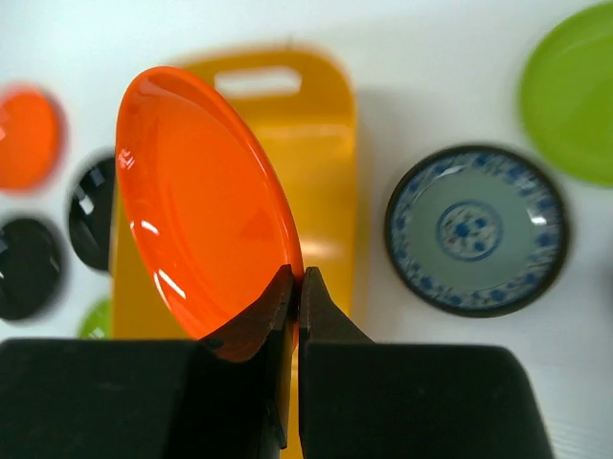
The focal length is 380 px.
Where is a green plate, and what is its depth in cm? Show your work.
Position in the image: (567, 81)
Opposite edges: (566, 20), (566, 170)
Apparent size = 170 - 20 = 150 px
Physical size ≈ 12.9 cm
Distance = focal length · physical size / apparent size = 380 · 12.9 / 150 = 32.7 cm
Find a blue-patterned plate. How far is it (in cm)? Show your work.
Position in the image: (477, 225)
Opposite edges: (476, 145), (476, 316)
Apparent size = 316 - 145 = 171 px
Physical size ≈ 15.4 cm
Distance = focal length · physical size / apparent size = 380 · 15.4 / 171 = 34.2 cm
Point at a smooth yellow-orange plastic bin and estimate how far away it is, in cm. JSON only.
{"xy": [303, 128], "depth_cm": 39.8}
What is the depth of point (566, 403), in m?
0.312
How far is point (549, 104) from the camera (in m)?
0.326
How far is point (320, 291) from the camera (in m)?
0.113
